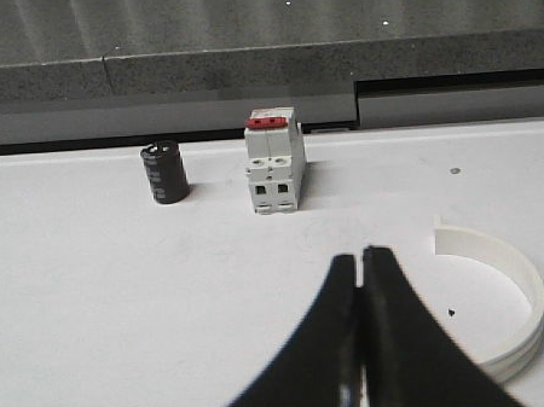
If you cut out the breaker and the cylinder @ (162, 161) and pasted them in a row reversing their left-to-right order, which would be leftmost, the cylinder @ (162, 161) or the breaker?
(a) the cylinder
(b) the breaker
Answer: b
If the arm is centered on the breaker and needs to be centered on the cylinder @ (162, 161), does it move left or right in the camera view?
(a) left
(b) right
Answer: a
